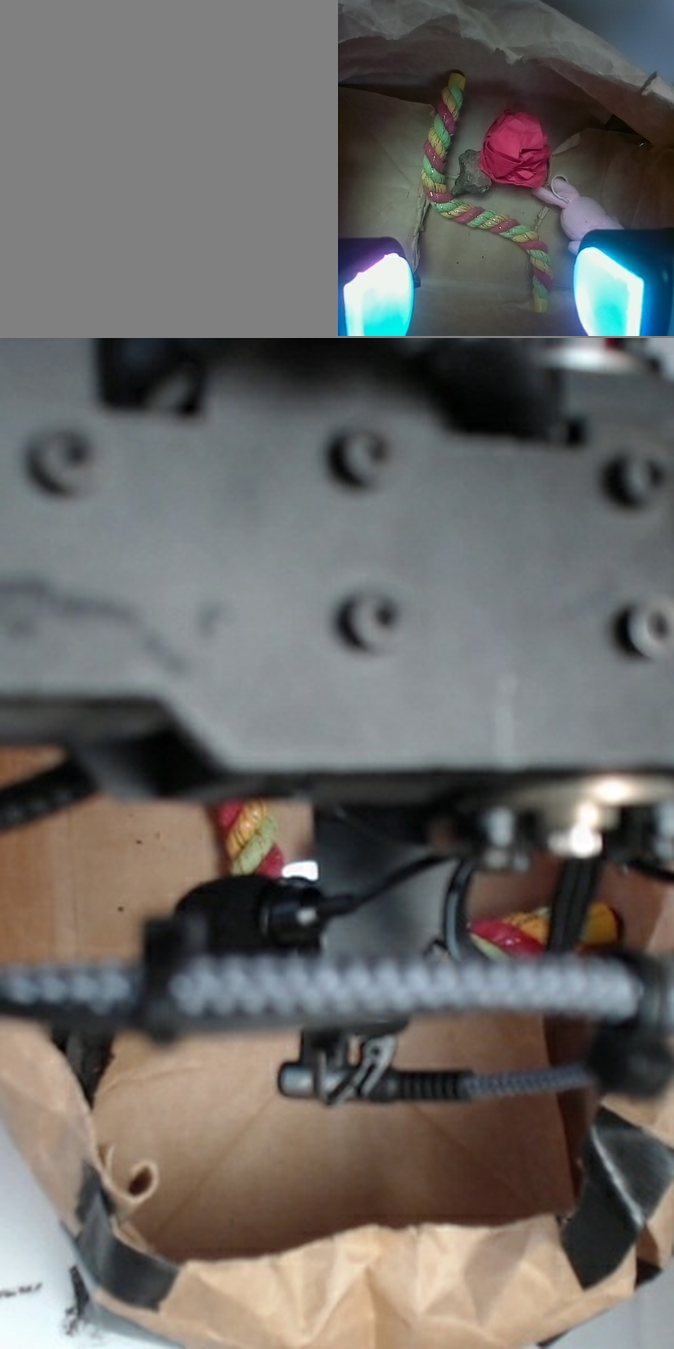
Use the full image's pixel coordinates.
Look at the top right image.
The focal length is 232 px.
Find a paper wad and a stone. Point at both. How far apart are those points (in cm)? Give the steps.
Paper wad: at (516, 148), depth ≈ 14.8 cm
Stone: at (472, 175), depth ≈ 17.1 cm
Offset in the image plane ≈ 3.5 cm
Depth offset = 17.1 - 14.8 = 2.3 cm
Distance = √(offset in the image plane² + depth offset²) = √(3.5² + 2.3²) = 4.2 cm
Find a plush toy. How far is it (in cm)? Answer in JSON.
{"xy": [580, 214], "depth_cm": 17.7}
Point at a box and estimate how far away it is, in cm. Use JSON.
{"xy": [349, 169], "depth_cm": 19.0}
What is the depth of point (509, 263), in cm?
20.8
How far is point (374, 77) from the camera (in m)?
0.176
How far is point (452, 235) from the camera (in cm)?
20.2
